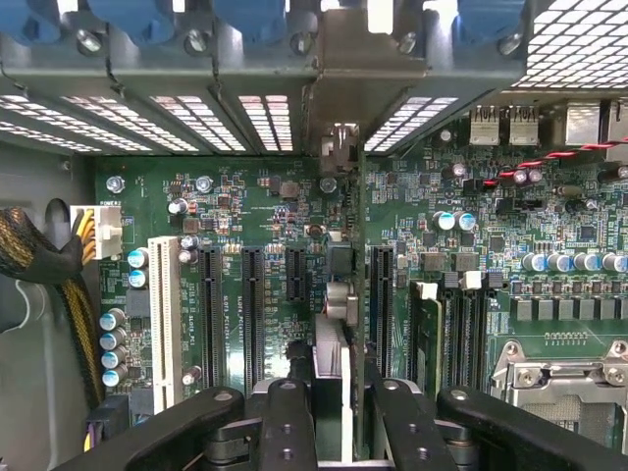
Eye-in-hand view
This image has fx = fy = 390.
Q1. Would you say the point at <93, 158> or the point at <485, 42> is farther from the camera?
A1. The point at <93, 158>

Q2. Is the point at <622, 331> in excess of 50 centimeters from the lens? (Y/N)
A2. N

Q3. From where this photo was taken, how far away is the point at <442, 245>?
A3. Around 18.8 centimeters

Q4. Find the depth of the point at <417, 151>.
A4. Around 18.5 centimeters

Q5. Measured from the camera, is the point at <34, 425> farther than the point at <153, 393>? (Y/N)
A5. N

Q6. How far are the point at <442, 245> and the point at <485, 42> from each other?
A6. Around 12.5 centimeters

